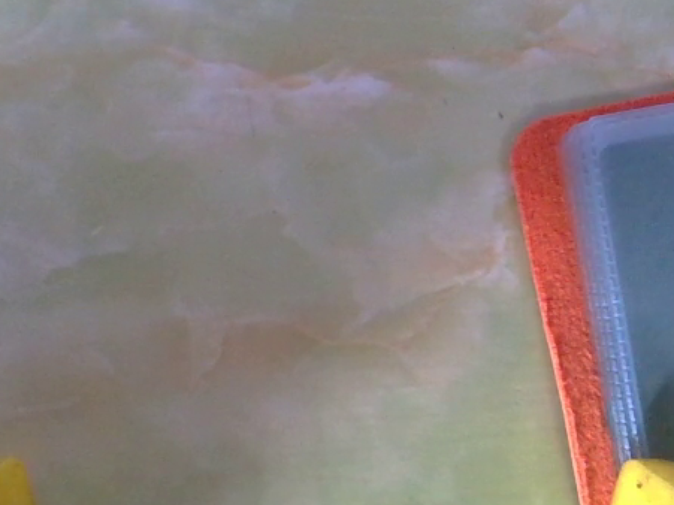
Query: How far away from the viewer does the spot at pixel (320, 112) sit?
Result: Its depth is about 10.3 cm.
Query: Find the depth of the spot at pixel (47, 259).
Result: 9.8 cm, roughly.
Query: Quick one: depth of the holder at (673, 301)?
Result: Approximately 10.0 cm.
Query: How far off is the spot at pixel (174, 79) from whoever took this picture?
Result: 10.2 cm, roughly.
